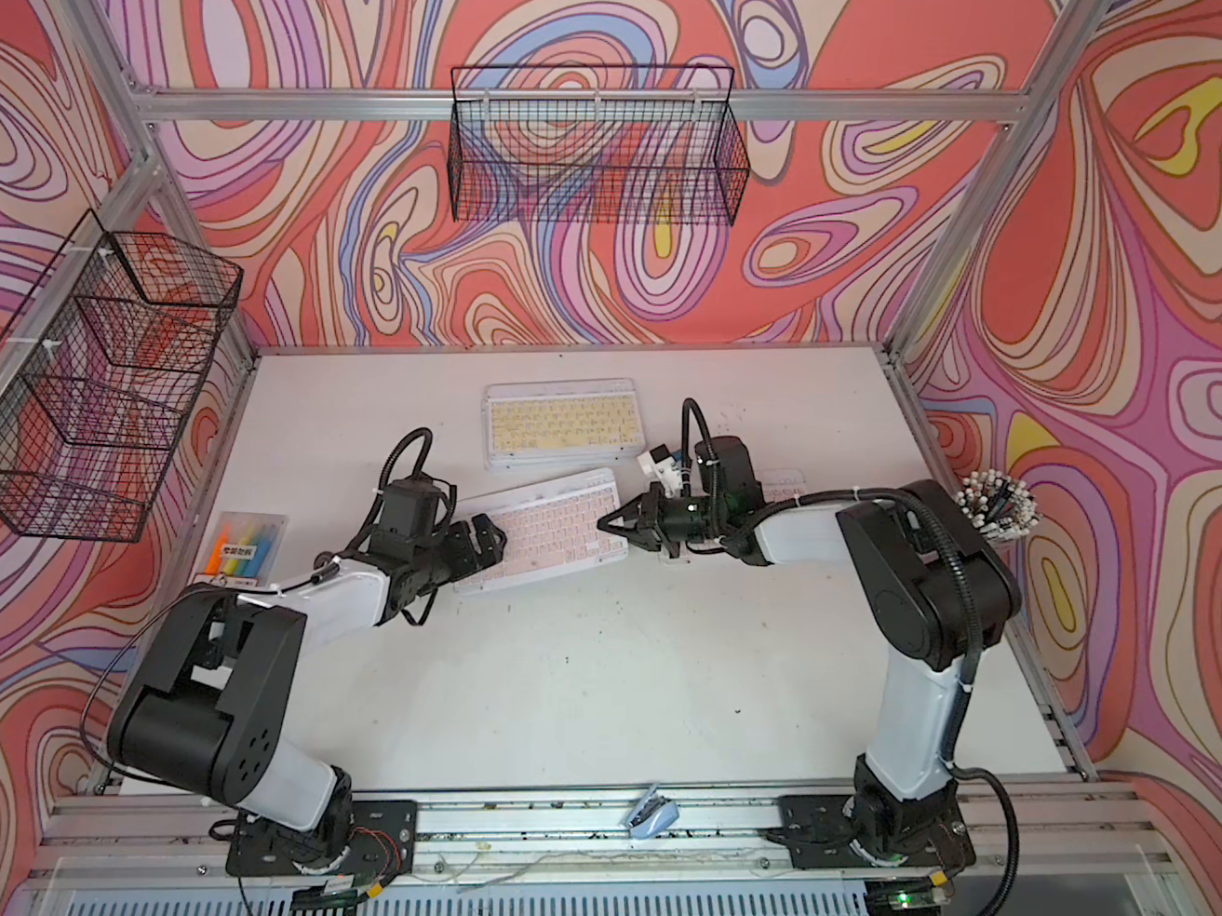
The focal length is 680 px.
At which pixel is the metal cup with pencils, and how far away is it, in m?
(1000, 504), 0.844 m
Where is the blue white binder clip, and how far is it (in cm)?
(653, 814), 74.9 cm
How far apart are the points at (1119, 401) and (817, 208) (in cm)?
47.1
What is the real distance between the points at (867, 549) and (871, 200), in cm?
70.5
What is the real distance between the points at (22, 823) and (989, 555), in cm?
97.8
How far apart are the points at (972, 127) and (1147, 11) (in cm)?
21.5
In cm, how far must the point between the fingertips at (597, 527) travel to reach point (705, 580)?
17.1
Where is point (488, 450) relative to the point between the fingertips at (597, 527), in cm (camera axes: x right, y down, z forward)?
-16.0, -9.9, 13.0
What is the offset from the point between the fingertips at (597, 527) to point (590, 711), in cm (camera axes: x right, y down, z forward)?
-1.5, 21.4, -9.1
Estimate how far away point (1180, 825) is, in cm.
72.8
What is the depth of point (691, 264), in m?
1.14
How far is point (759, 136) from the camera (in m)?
0.98
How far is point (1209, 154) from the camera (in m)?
0.68
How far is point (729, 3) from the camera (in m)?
0.85
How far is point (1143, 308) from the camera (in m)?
0.75
